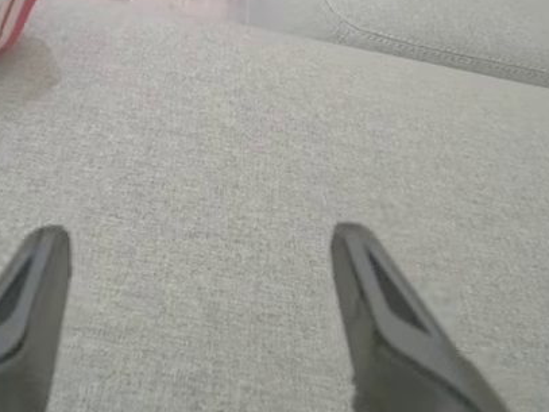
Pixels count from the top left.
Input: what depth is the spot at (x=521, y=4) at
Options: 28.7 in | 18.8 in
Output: 28.7 in
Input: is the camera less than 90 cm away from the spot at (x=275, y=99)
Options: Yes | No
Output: Yes
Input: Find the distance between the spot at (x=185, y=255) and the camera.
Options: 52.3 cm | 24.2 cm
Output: 24.2 cm
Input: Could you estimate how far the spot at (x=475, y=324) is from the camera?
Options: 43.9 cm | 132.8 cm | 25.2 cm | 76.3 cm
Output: 25.2 cm
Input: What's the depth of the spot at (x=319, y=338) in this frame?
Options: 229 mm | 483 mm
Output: 229 mm
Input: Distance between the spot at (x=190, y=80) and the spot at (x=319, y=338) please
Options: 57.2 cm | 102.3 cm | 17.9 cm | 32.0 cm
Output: 17.9 cm
